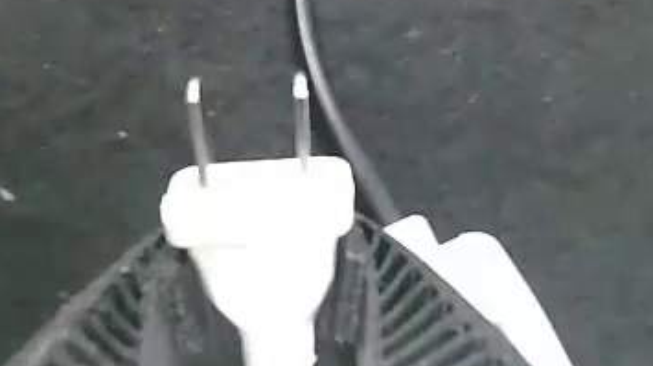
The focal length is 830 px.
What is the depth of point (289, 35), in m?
0.168
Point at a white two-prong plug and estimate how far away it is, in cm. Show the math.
Location: (258, 223)
Edge pixels: (163, 220), (335, 259)
Apparent size = sqrt((335 - 163)^2 + (259 - 220)^2) = 176 px
Actual size: about 2.5 cm
Distance = focal length * actual size / apparent size = 830 * 2.5 / 176 = 11.8 cm
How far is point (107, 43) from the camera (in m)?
0.160
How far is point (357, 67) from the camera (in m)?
0.169
